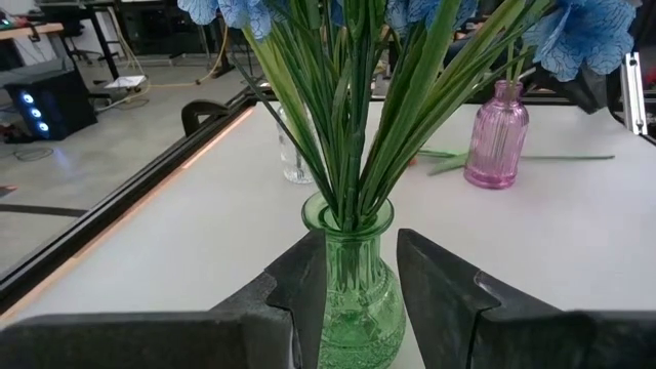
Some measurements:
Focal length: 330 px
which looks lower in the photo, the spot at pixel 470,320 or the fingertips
the spot at pixel 470,320

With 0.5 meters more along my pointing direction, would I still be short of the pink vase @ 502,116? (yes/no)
no

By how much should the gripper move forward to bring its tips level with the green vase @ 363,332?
roughly 0.058 meters

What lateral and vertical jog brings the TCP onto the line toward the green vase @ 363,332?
0.009 meters right, then 0.091 meters down

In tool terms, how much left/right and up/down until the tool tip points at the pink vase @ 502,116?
0.192 meters right, then 0.001 meters up

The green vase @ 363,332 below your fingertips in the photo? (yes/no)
yes

